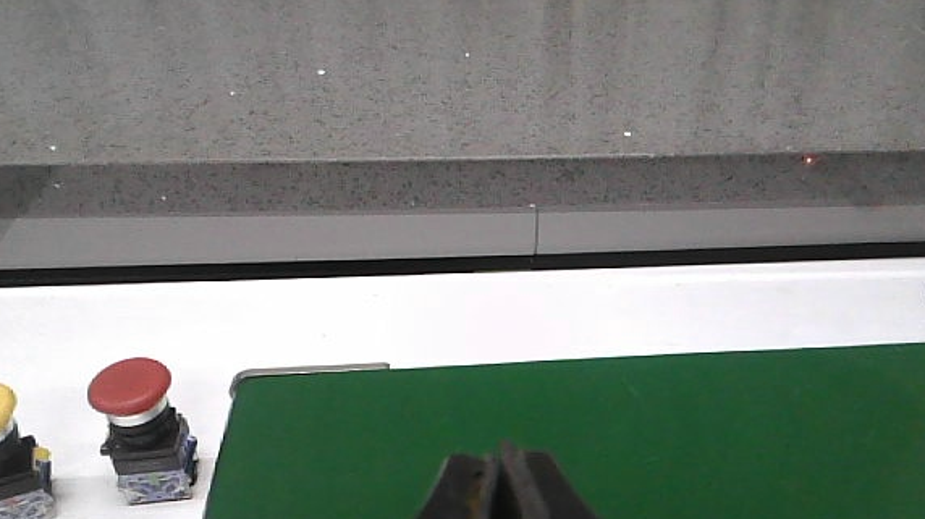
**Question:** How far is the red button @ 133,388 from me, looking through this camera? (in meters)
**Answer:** 0.390 m.

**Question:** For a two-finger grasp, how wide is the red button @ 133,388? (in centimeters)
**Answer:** 3.8 cm.

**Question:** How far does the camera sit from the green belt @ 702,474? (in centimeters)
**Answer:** 35.4 cm.

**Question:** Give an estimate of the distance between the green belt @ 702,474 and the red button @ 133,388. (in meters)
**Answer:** 0.274 m.

